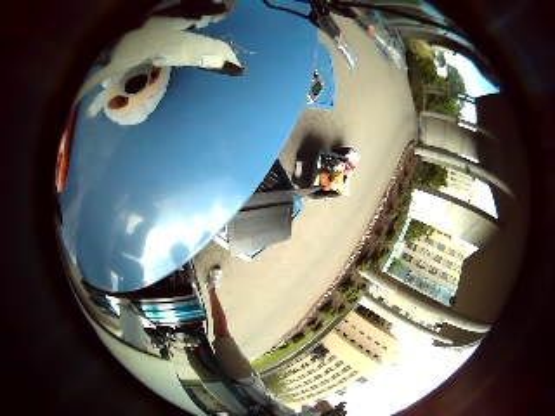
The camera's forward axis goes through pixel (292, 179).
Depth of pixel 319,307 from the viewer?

approx. 3.60 metres

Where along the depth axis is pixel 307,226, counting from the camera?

approx. 1.66 metres

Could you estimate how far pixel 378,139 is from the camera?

approx. 2.20 metres

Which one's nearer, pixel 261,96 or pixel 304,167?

pixel 261,96

